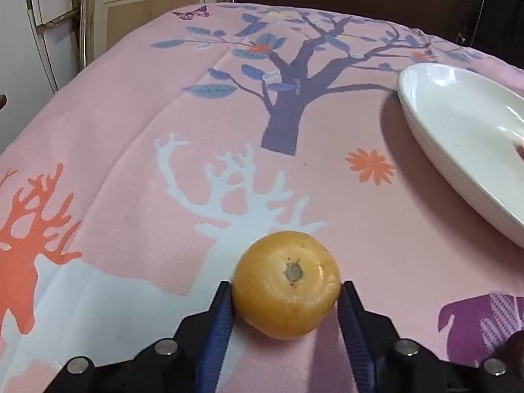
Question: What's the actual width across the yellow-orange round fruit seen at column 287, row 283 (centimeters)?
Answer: about 3.9 centimeters

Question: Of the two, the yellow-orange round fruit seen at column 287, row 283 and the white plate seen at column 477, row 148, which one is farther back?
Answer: the white plate

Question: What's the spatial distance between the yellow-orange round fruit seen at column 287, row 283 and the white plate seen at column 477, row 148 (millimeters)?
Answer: about 215 millimeters

